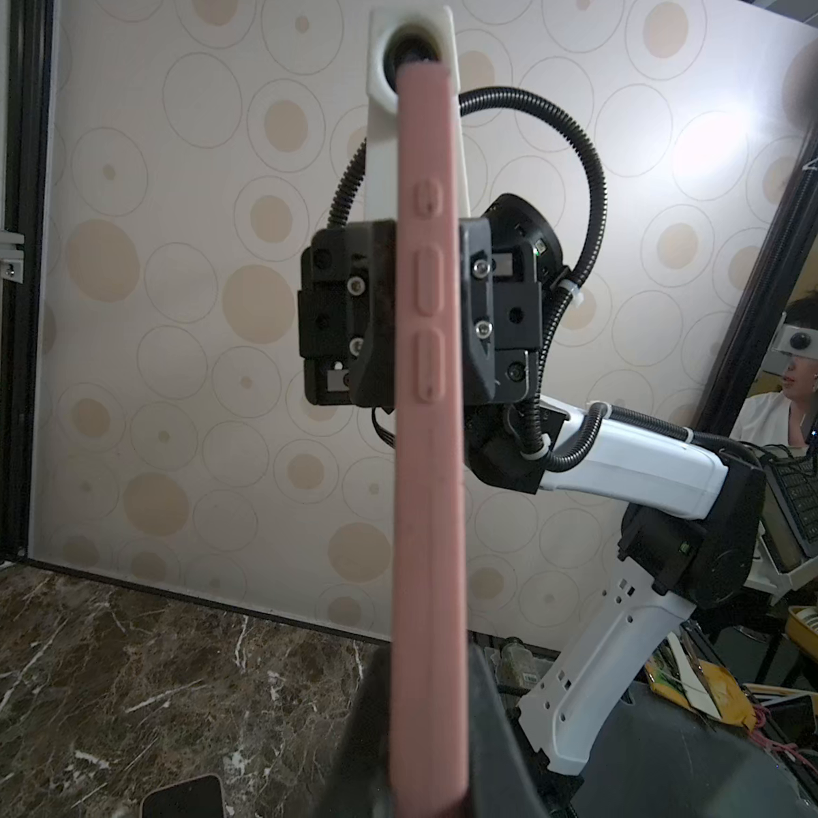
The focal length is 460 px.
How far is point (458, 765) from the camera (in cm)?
6.2
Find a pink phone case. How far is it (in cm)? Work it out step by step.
Location: (429, 425)
Opposite edges: (397, 440), (463, 440)
Span in the image = 463 − 397 = 66 px
True span ≈ 1.0 cm
Depth = focal length × true span ÷ span in the image = 460 × 1.0 ÷ 66 = 7.0 cm
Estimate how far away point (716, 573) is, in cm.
38.0
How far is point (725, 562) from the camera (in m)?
0.379
